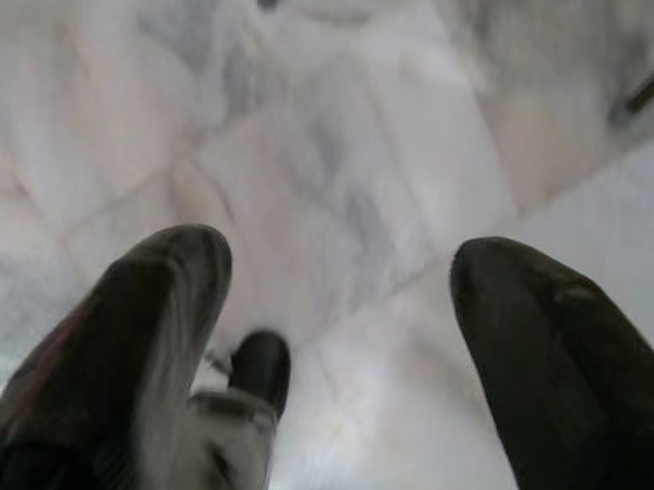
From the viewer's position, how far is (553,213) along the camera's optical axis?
65.6cm

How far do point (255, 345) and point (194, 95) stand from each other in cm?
32.3

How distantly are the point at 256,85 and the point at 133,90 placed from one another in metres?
0.160

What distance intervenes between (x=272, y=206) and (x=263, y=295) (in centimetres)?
11.2

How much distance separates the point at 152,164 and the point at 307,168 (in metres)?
0.197

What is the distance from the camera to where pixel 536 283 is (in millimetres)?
77

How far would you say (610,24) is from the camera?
661mm

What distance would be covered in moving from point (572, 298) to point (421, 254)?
585 mm

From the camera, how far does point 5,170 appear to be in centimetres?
64.9

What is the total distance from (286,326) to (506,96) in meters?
0.396

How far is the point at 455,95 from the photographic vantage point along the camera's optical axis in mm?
658

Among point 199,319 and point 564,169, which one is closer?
point 199,319

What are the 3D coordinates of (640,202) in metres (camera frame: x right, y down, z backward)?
(0.382, -0.053, -0.658)

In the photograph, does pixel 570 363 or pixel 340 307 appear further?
pixel 340 307

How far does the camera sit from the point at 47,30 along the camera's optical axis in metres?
0.655

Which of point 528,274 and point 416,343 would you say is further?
point 416,343

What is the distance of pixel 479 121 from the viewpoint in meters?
0.658

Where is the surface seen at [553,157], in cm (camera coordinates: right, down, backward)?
(27.8, -10.8, -65.8)

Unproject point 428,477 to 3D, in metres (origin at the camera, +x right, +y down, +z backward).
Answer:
(0.119, 0.277, -0.644)

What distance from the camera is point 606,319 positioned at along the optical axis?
6.9 centimetres

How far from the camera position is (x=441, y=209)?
0.654 meters
